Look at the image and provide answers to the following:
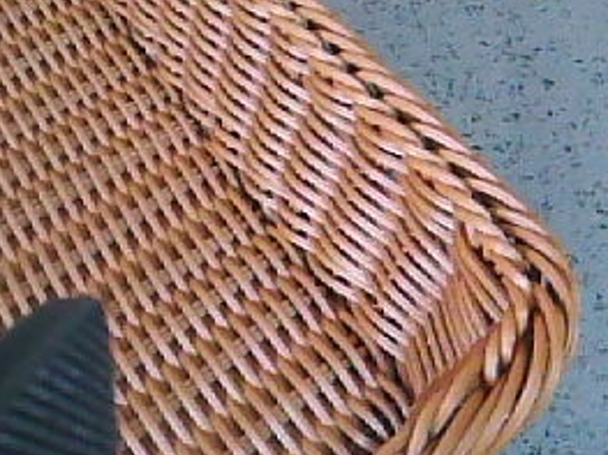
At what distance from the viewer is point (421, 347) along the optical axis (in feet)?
0.93

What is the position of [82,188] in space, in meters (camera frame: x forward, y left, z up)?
(0.357, 0.066, 0.013)

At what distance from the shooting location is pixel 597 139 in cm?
33.9

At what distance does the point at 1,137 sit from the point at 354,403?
156 millimetres

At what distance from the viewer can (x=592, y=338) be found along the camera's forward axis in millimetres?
302

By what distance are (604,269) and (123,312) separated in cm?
13.2

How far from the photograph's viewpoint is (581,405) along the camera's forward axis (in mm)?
293

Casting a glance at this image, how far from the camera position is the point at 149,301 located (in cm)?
32.7

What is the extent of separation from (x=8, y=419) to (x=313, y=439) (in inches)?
8.11

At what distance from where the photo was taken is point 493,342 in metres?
0.24

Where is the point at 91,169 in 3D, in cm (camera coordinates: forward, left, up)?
(36.0, 6.4, 1.8)

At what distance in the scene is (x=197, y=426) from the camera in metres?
0.30

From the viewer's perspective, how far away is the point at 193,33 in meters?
0.35

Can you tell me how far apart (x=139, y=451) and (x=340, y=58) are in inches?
4.27

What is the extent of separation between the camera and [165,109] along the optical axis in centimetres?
36.8

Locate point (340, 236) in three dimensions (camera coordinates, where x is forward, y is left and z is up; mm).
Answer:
(306, -10, -2)
